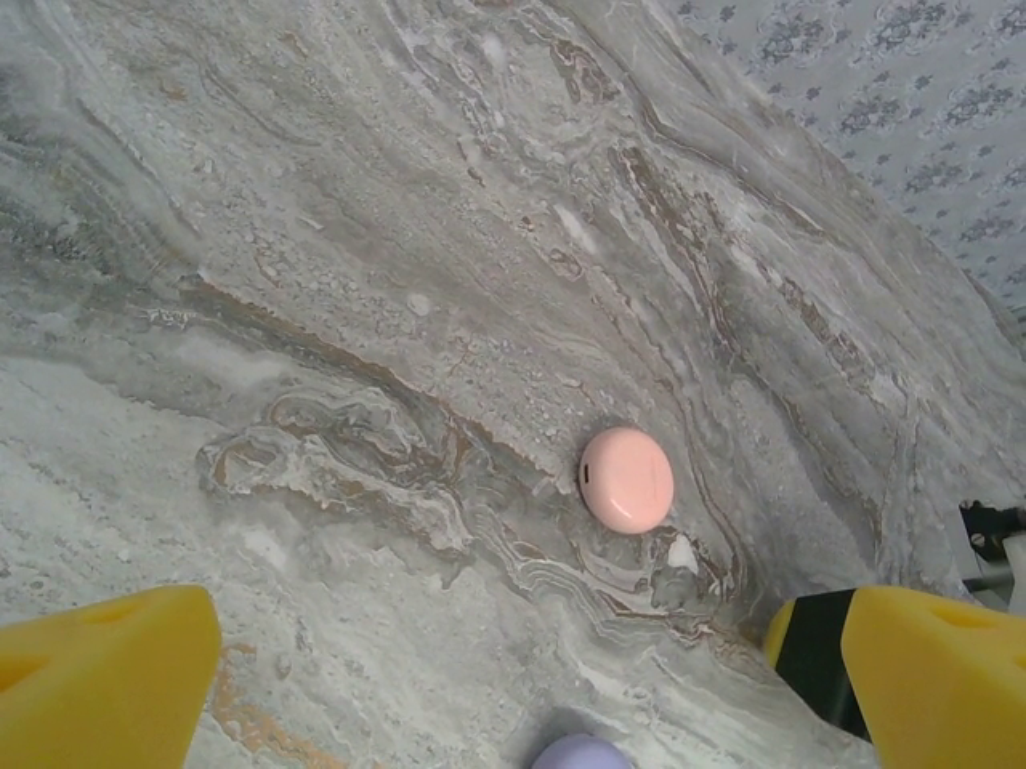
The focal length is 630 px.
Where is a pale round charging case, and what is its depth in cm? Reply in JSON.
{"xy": [626, 476], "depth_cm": 28.4}
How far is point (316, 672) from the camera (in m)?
0.206
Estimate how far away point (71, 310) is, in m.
0.196
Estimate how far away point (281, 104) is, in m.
0.260
